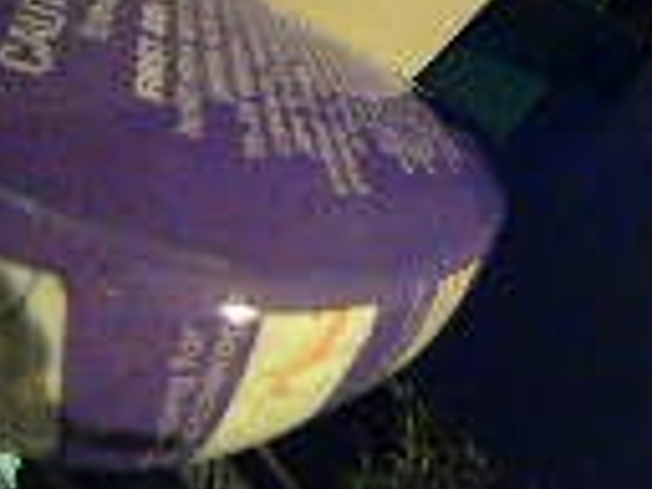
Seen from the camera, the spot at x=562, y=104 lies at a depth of one hundred thirty-seven centimetres.
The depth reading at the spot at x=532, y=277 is one hundred forty-four centimetres.
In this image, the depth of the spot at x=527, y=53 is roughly one hundred fourteen centimetres.
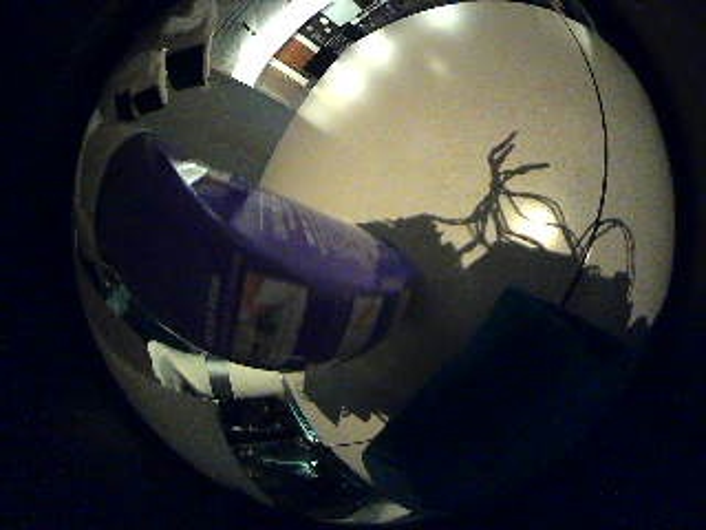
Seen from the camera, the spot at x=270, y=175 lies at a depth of fifty centimetres.
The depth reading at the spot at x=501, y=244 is seven centimetres.
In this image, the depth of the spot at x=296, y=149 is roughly thirty-seven centimetres.
